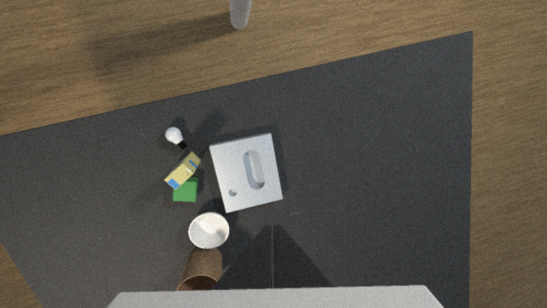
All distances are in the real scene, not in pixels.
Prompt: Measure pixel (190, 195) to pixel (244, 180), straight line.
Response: 11.7 centimetres.

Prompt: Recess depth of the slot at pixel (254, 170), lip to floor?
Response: 1.6 centimetres.

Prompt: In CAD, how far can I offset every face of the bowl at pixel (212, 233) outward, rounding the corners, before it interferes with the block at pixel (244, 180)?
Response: 1.0 centimetres.

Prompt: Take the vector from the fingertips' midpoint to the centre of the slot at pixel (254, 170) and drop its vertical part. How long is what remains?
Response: 6.1 centimetres.

